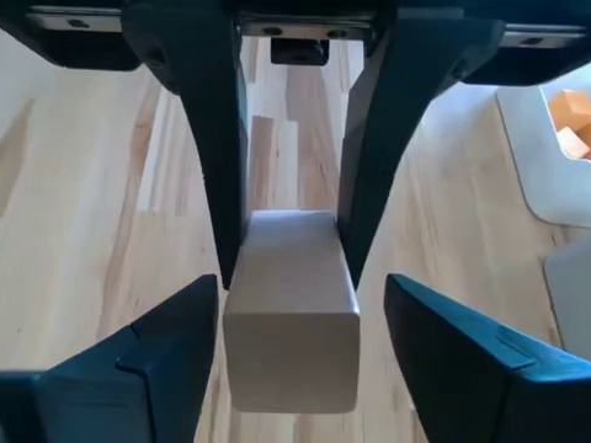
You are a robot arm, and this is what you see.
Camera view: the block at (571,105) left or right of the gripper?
right

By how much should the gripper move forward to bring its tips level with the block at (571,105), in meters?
0.327

